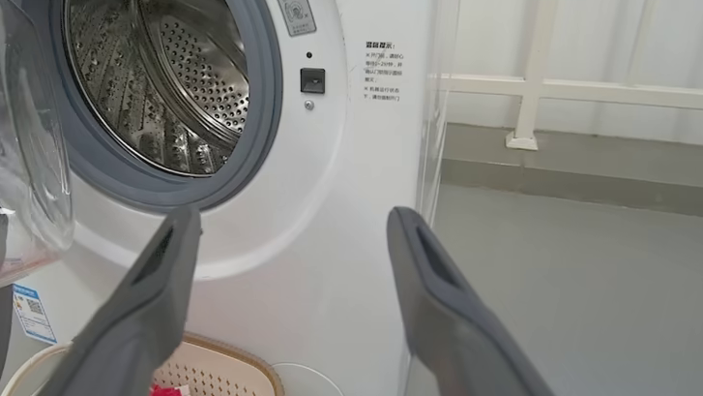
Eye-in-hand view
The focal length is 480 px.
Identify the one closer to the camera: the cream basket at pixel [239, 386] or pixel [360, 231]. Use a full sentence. Of the cream basket at pixel [239, 386] and pixel [360, 231], the camera is closer to pixel [360, 231].
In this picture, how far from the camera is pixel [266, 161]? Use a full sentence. The camera's distance to pixel [266, 161] comes out to 47.1 centimeters.
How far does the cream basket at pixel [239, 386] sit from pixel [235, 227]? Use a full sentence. Taking depth into account, pixel [235, 227] and the cream basket at pixel [239, 386] are 20.8 centimeters apart.
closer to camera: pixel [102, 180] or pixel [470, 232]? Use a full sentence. Between pixel [102, 180] and pixel [470, 232], the one more in the foreground is pixel [102, 180].
